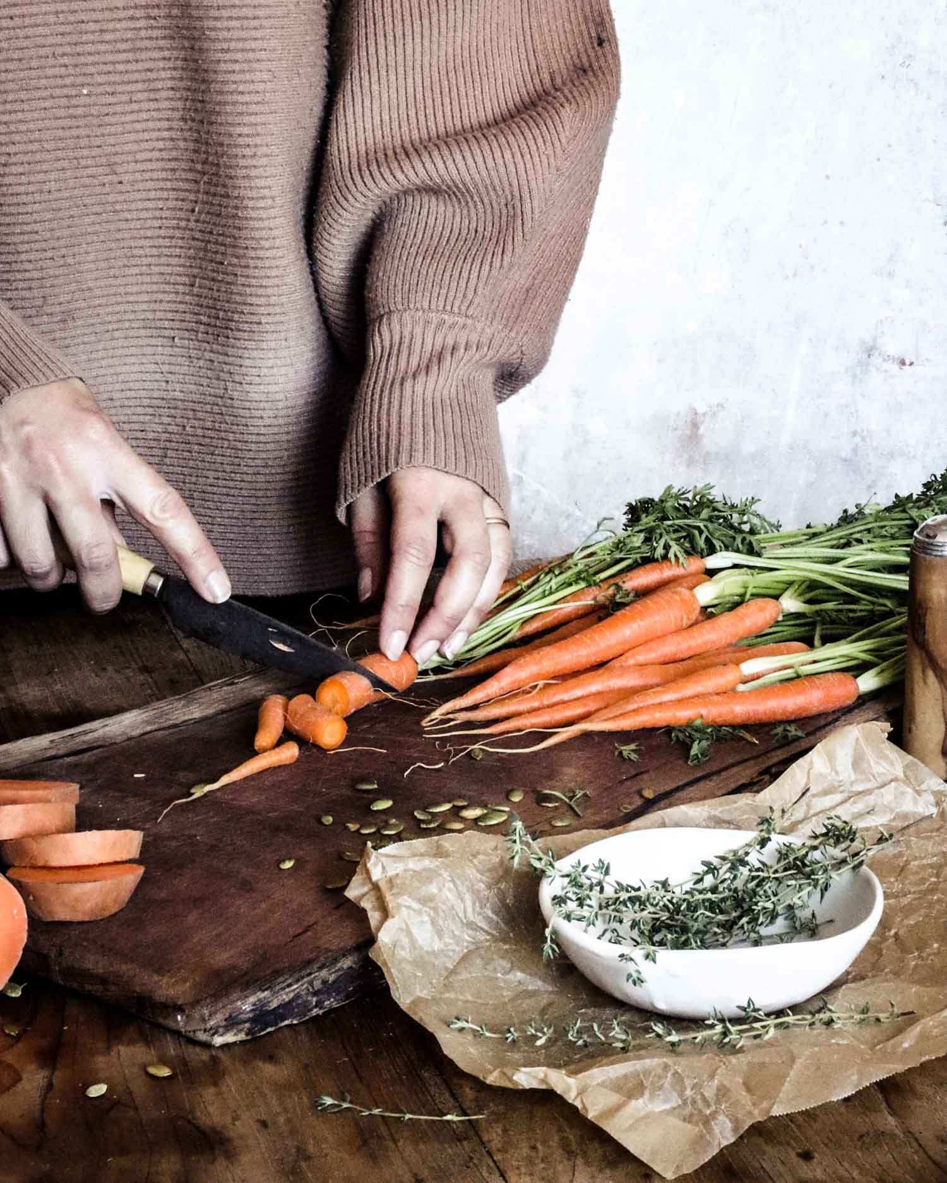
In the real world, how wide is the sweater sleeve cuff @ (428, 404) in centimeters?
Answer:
7.9 centimetres
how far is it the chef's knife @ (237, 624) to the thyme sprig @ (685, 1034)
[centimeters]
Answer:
32.1 centimetres
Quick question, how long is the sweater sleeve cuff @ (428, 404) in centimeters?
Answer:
11.8 centimetres
